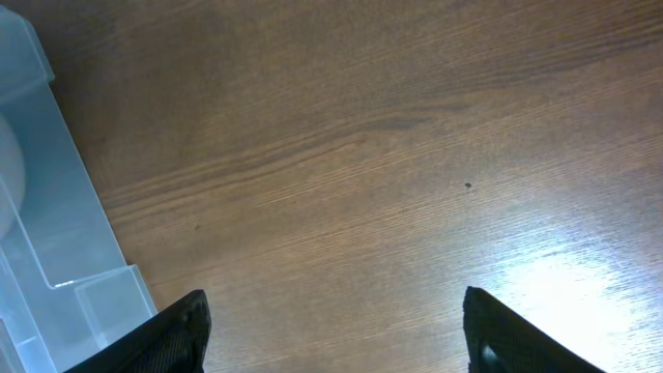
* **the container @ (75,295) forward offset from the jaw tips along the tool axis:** 7.7 inches.
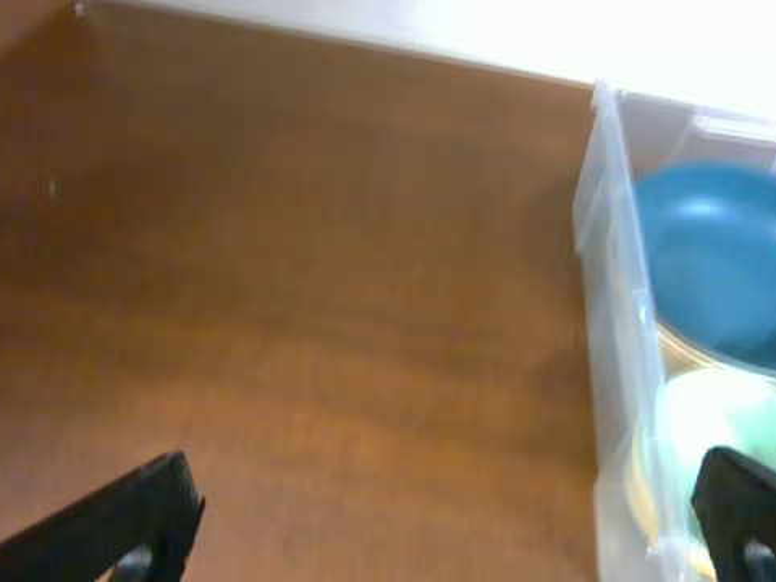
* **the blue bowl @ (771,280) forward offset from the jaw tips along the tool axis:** 12.9 inches.
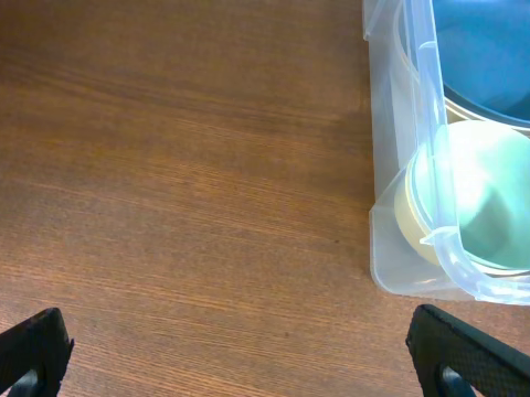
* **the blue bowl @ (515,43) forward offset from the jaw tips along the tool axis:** 13.3 inches.
